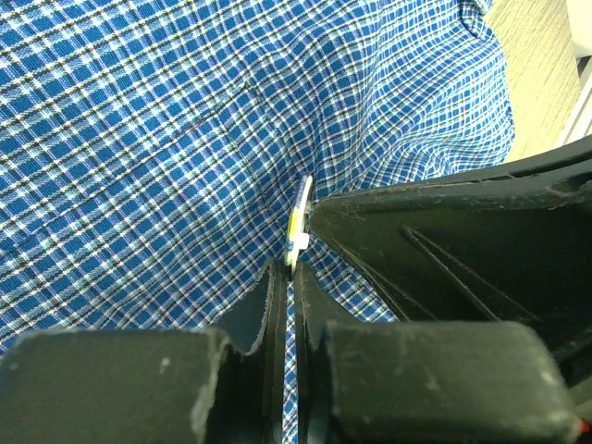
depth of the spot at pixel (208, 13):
11.8 cm.
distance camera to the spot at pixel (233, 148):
12.9 cm.
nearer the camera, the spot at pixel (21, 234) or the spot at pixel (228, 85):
The spot at pixel (21, 234).
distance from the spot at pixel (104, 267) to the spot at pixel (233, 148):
5.7 cm.
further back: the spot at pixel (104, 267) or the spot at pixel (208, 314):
The spot at pixel (208, 314).
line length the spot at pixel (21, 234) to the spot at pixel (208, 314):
6.2 cm.
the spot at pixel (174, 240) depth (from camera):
11.9 cm.
